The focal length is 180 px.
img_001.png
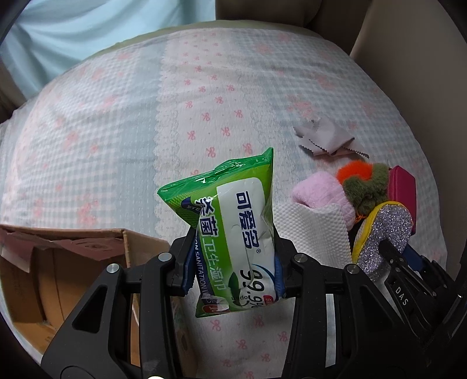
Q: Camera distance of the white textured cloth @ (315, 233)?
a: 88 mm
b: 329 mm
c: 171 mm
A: c
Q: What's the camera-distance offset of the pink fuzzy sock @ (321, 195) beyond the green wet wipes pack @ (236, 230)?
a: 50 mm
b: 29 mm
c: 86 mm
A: c
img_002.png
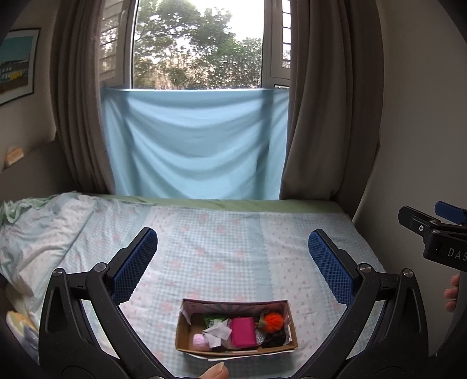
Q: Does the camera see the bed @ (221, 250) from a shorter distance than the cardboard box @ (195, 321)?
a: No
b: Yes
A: a
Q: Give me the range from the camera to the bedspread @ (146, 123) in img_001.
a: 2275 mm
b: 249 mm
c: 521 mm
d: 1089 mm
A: b
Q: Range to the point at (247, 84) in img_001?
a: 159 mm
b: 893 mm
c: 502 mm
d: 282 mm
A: d
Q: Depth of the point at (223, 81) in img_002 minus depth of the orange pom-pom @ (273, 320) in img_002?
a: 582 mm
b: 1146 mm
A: a
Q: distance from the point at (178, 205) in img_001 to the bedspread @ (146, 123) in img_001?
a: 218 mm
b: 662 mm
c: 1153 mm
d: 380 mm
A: a
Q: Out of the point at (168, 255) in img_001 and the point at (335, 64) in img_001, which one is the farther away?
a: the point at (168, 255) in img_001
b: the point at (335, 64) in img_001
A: b
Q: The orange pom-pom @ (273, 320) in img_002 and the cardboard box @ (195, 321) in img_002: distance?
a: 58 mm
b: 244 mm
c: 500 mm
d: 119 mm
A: b
